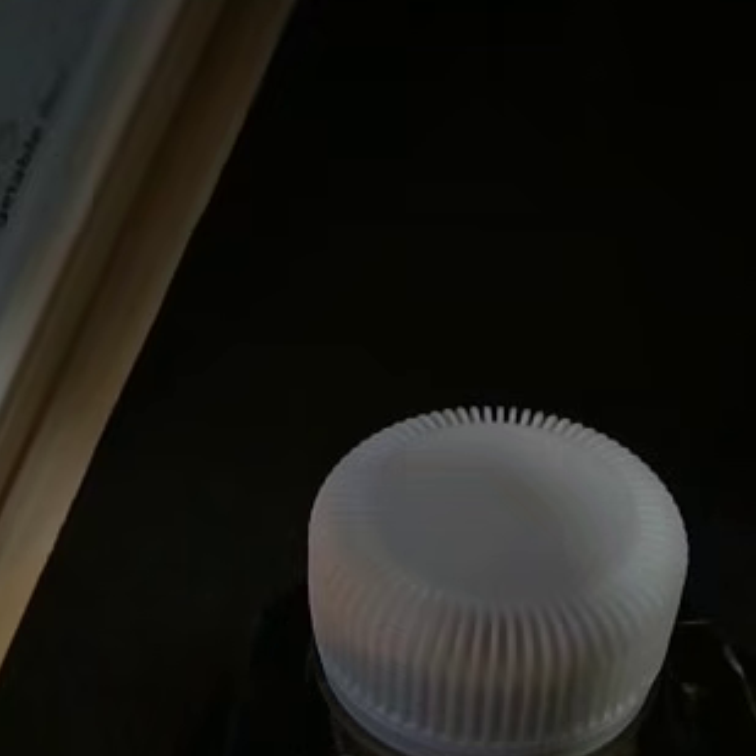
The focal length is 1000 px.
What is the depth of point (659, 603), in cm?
7.0
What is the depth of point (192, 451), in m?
0.612
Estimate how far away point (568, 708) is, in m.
0.068
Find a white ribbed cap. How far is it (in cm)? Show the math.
Pixel: (500, 554)
Edge pixels: (309, 593), (678, 593)
Apparent size = 678 - 309 = 369 px
Real size ≈ 2.7 cm
Depth = focal length · real size / apparent size = 1000 · 2.7 / 369 = 7.3 cm
